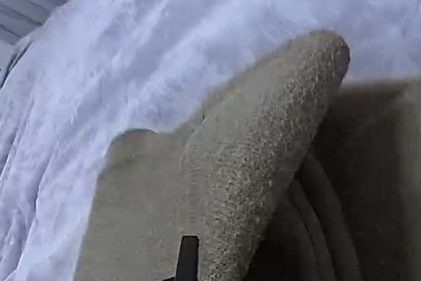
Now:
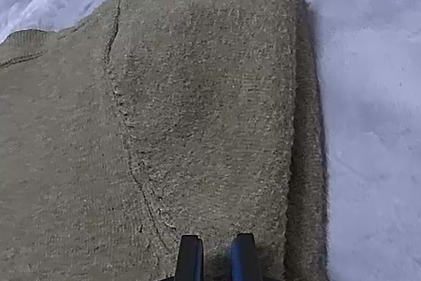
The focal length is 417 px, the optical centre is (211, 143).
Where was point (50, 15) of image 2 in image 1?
[168, 100]
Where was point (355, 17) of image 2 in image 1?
out of view
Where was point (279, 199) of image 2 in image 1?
out of view
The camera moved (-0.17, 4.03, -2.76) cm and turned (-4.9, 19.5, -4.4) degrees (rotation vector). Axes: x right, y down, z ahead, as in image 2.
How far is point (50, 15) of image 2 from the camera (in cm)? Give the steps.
Match in image 1: (168, 100)
Lens distortion: too large to triangulate
Estimated depth: about 32.7 cm
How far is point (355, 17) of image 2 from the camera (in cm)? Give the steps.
Match in image 1: out of view, so can't triangulate
Estimated depth: about 17.4 cm
